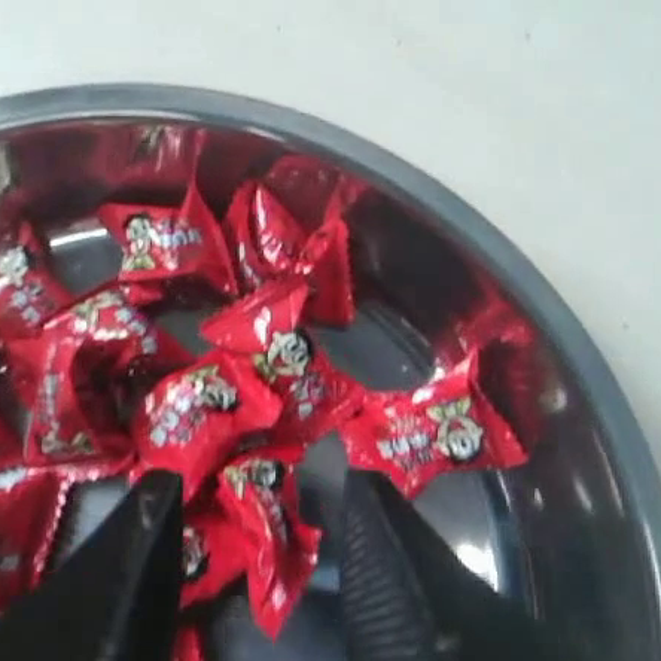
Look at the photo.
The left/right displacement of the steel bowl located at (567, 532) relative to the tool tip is 71 millimeters right.
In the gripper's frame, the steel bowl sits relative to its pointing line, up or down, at 34 millimeters down.
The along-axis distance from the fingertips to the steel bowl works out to 44 millimeters.
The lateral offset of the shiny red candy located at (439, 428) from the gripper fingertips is 42 millimeters right.
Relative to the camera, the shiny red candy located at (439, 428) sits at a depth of 176 millimeters.
